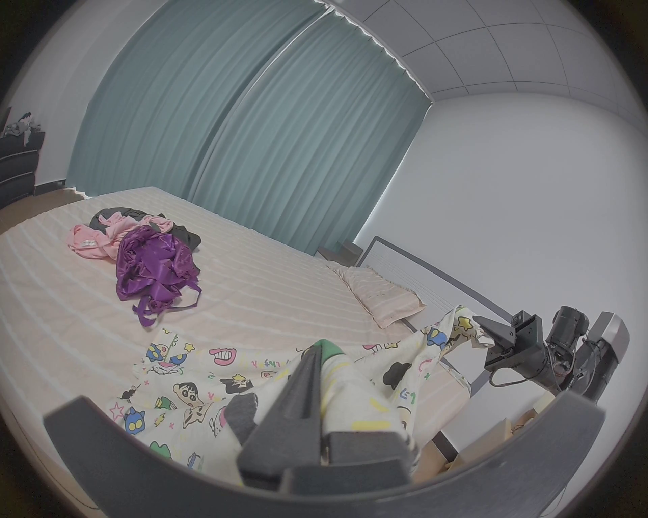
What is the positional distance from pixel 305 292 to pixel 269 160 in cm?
120.0

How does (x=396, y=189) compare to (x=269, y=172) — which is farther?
(x=396, y=189)

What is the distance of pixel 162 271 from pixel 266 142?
1405 mm

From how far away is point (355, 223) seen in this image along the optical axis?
1.967m

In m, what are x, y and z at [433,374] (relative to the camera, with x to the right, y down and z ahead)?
(0.535, 0.555, 0.657)

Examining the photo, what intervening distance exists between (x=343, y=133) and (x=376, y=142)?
0.403 m

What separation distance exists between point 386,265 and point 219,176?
162.8cm

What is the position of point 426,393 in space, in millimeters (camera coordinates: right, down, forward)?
(397, 517, 506)

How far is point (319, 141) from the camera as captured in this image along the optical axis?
1.410 m

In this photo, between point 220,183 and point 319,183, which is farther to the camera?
point 319,183

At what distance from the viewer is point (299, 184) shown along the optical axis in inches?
61.10

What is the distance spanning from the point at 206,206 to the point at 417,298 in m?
1.823

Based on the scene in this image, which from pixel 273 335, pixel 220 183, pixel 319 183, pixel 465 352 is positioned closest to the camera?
pixel 273 335

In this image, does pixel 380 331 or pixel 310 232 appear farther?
pixel 310 232

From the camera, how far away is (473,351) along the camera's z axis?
701 millimetres

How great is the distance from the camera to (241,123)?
1128 mm

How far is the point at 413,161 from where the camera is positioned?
64.02 inches

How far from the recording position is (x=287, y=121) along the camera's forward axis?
1250 millimetres

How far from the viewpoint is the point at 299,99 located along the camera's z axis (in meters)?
1.186

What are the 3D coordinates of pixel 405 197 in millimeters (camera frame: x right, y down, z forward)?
(815, -610, 1567)

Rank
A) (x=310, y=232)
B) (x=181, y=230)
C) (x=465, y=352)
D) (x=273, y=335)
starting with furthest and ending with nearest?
1. (x=310, y=232)
2. (x=465, y=352)
3. (x=181, y=230)
4. (x=273, y=335)

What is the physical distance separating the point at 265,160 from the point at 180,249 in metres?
1.240

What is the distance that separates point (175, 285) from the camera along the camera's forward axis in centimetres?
37.4
